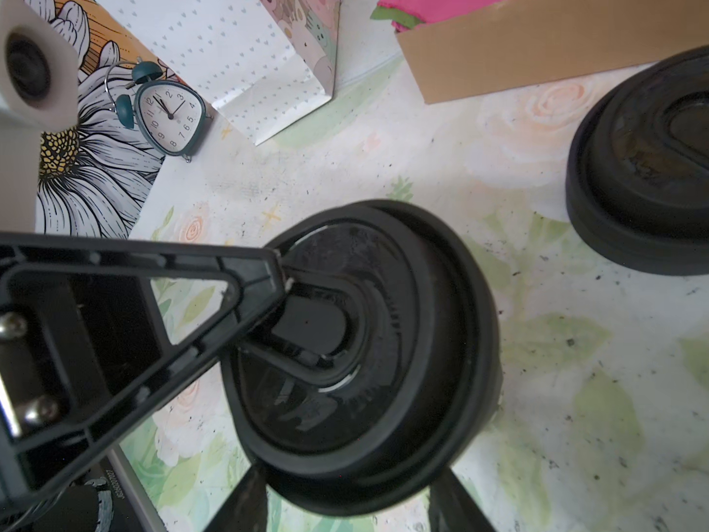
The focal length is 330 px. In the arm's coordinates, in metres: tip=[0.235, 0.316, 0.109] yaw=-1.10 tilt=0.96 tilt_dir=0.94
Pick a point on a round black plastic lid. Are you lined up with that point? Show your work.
Round black plastic lid: at (698, 163)
Spot straight below the gripper: (351, 477)
Gap right in the picture ≈ 0.114 m
Gap up in the picture ≈ 0.102 m
Picture right, in the arm's axes = (cos(yaw), sin(yaw)) = (cos(-1.10), sin(-1.10)) = (0.454, -0.891)
Picture up, in the arm's axes = (-sin(yaw), cos(yaw)) = (0.891, 0.454)
Move = gap right × picture right + gap up × picture up = 0.114 × (0.454, -0.891) + 0.102 × (0.891, 0.454) = (0.143, -0.055) m
New position = tip + move = (0.235, 0.316) + (0.143, -0.055) = (0.378, 0.261) m
Length of the move = √(0.143² + (-0.055)²) = 0.153 m
Lined up (within 0.02 m)? 0.153 ≥ 0.02, so no
